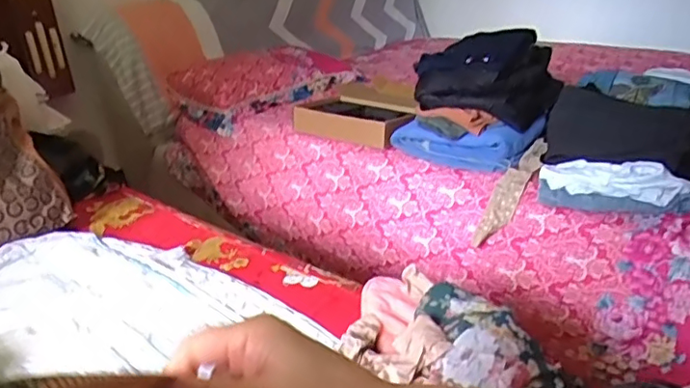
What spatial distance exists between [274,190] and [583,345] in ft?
3.359

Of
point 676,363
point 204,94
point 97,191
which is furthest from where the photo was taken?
point 204,94

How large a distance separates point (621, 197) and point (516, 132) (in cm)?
32.8

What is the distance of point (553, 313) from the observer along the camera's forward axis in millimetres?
1259

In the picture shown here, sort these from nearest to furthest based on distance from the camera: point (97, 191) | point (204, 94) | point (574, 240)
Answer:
1. point (574, 240)
2. point (97, 191)
3. point (204, 94)

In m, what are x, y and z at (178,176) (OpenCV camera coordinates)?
(-0.624, -0.067, 2.111)

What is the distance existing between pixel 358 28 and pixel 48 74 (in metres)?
1.420

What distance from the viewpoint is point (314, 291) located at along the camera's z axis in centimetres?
105.4

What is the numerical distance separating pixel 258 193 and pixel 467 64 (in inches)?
32.74

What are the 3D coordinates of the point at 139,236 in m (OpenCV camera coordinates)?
(-0.466, 0.097, 1.275)

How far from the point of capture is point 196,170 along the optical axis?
2.075m

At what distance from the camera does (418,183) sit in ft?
4.994

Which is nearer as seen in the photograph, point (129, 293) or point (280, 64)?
point (129, 293)

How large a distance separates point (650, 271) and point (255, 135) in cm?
124.6

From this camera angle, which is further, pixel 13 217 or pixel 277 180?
pixel 277 180

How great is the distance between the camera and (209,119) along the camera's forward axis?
2008mm

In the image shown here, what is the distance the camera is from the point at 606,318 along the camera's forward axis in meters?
1.181

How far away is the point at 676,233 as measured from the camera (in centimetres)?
112.9

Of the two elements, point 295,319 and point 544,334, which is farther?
point 544,334

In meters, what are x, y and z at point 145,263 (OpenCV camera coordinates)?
(-0.403, 0.140, 1.139)

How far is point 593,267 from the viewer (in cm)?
121.6

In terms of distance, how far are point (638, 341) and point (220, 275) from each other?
33.53 inches

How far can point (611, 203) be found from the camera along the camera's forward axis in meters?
1.199
